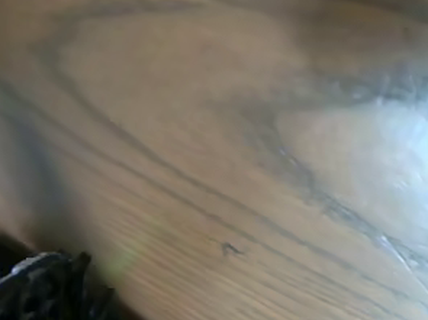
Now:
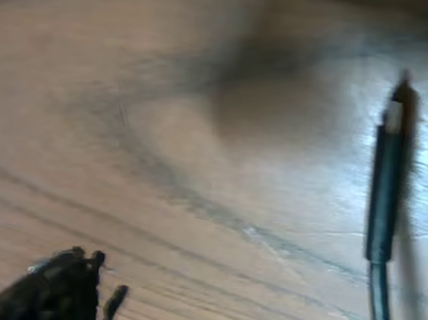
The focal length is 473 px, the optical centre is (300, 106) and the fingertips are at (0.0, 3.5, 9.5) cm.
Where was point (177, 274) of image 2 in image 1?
[303, 266]
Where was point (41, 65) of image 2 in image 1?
[201, 68]
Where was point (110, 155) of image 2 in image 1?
[255, 154]
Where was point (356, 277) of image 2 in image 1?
out of view
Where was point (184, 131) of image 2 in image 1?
[331, 141]
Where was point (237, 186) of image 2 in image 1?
[375, 197]
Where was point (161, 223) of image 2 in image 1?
[295, 220]
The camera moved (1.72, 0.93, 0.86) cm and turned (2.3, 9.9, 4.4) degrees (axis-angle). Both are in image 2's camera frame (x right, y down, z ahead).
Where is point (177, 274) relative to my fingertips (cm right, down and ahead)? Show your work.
Same point in image 1: (303, 266)
Lens distortion: small
With the camera's turn undone = (303, 266) rotated by (-2.3, -9.9, -4.4) degrees = (233, 292)
Disparity in x = 233 - 177 = 56 px
Pixels from centre = 233 - 300 = -67 px
Depth = (focal length * move right - pixels from centre * move ahead) / disparity = (473 * 1.72 - (-67) * 0.86) / 56 = (813.56 - (-57.62)) / 56 = 871.18 / 56 = 15.6 cm
Right of the camera = (x - centre x) * depth / focal length = (177 - 300) * 15.6 / 473 = -4.1 cm
Down from the camera = (y - centre y) * depth / focal length = (274 - 106) * 15.6 / 473 = 5.5 cm
Offset = (right, down, depth) - fingertips = (-4.1, 5.5, 15.6) - (0.0, 3.5, 9.5) = (-4.1, 2.0, 6.1) cm
Between the fingers? no
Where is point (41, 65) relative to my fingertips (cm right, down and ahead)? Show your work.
Same point in image 1: (201, 68)
Lens distortion: small
With the camera's turn undone = (201, 68) rotated by (-2.3, -9.9, -4.4) degrees = (110, 97)
Disparity in x = 110 - 41 = 69 px
Pixels from centre = 110 - 300 = -190 px
Depth = (focal length * move right - pixels from centre * move ahead) / disparity = (473 * 1.72 - (-190) * 0.86) / 69 = (813.56 - (-163.4)) / 69 = 976.96 / 69 = 14.2 cm
Right of the camera = (x - centre x) * depth / focal length = (41 - 300) * 14.2 / 473 = -7.8 cm
Down from the camera = (y - centre y) * depth / focal length = (65 - 106) * 14.2 / 473 = -1.2 cm
Offset = (right, down, depth) - fingertips = (-7.8, -1.2, 14.2) - (0.0, 3.5, 9.5) = (-7.8, -4.7, 4.7) cm
Between the fingers? no
